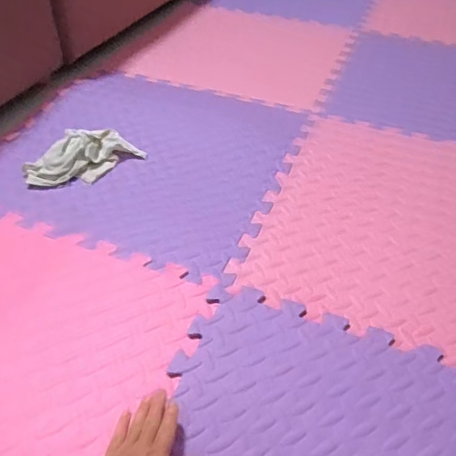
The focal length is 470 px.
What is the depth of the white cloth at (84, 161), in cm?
92.6
